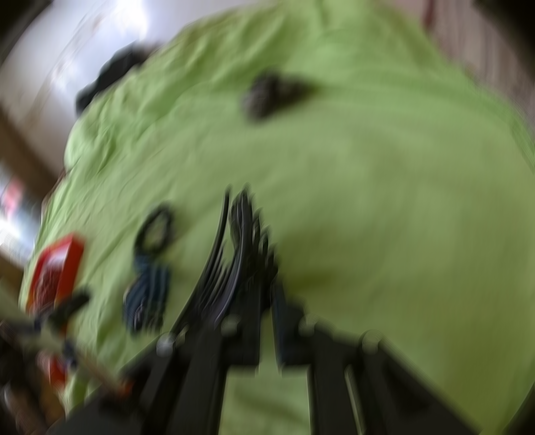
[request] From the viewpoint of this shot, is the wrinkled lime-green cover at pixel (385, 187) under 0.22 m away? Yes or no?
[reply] Yes
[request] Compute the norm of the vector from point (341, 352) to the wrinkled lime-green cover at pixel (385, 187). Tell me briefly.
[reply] Going straight from point (341, 352) to the wrinkled lime-green cover at pixel (385, 187) covers 0.136 m.
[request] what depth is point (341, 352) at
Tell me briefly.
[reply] Point (341, 352) has a depth from the camera of 0.061 m.
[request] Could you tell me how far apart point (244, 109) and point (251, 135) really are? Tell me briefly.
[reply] The segment joining point (244, 109) and point (251, 135) has a length of 0.072 m.
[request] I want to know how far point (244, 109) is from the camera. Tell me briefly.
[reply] Point (244, 109) appears at a camera distance of 0.290 m.
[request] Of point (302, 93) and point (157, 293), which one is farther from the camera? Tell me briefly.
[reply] Between point (157, 293) and point (302, 93), the greater distance from the camera belongs to point (302, 93).
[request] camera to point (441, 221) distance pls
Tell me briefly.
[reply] From where the picture was taken, point (441, 221) is about 0.115 m away.
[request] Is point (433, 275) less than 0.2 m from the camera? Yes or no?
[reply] Yes
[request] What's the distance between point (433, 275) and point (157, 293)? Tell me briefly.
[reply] distance from point (433, 275) to point (157, 293) is roughly 0.216 m
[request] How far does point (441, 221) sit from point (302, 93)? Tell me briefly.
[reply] The straight-line distance between point (302, 93) and point (441, 221) is 0.245 m.
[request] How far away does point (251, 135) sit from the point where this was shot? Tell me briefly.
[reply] Point (251, 135) appears at a camera distance of 0.256 m.
